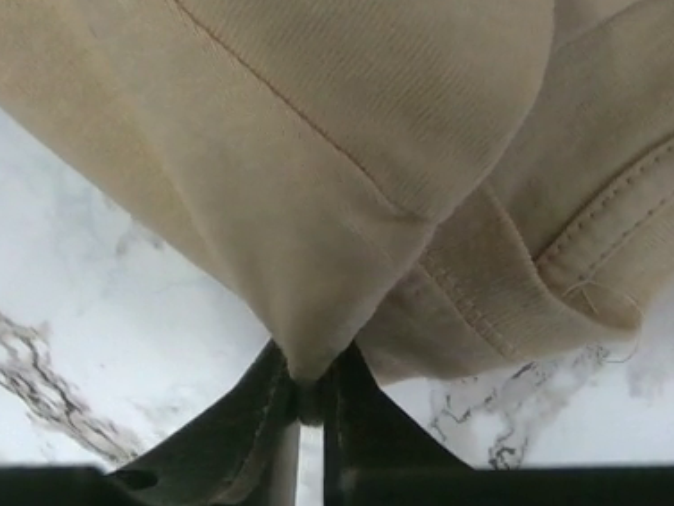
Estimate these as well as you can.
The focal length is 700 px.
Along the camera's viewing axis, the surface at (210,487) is 7.2 centimeters out.
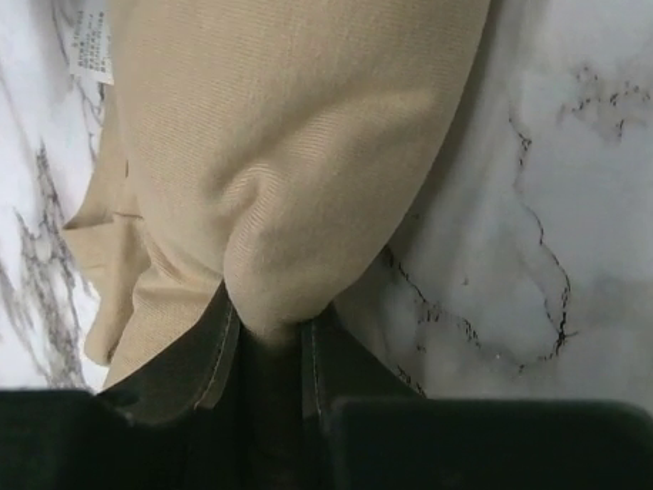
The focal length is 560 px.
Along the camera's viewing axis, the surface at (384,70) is 10.3 centimeters out.
